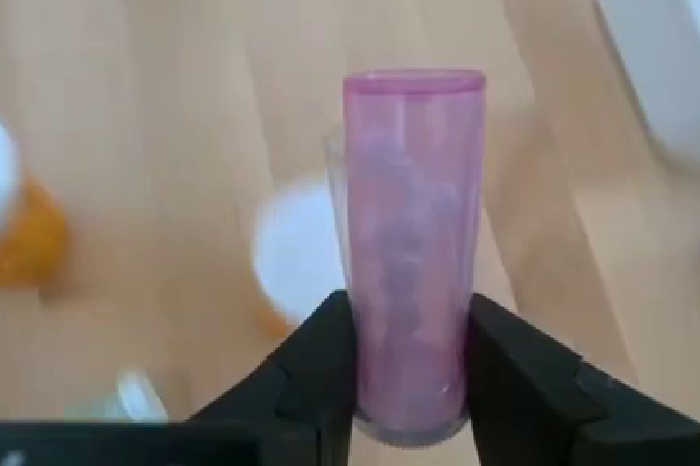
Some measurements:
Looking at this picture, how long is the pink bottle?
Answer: 6.4cm.
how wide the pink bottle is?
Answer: 2.3cm.
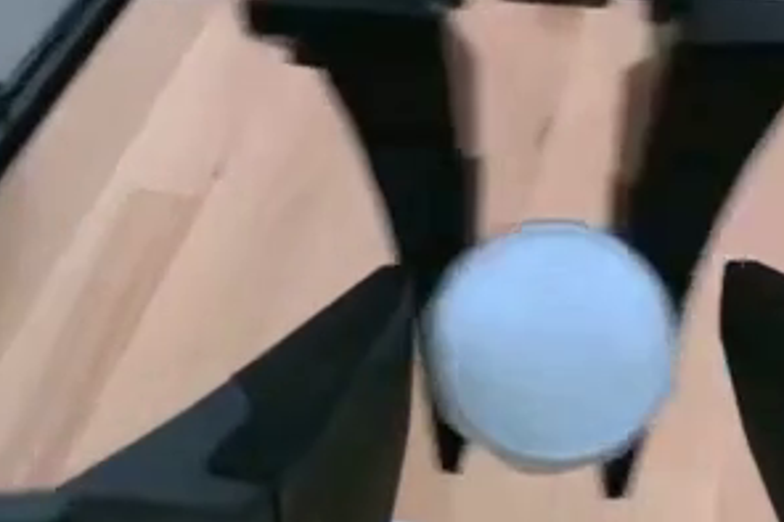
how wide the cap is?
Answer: 2.8cm.
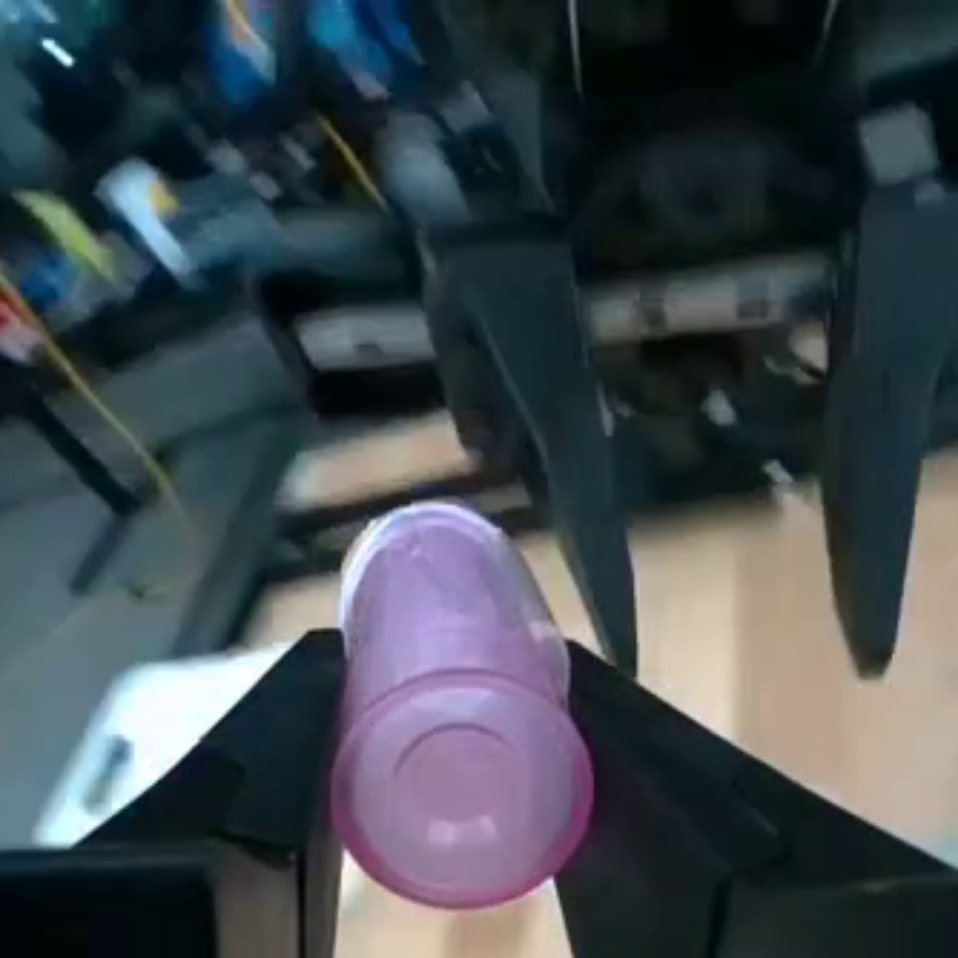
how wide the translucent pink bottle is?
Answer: 2.0cm.
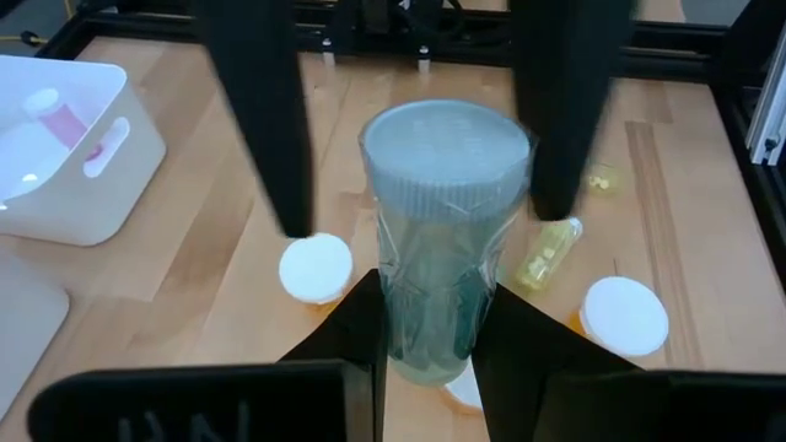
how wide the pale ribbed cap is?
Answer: 2.7cm.
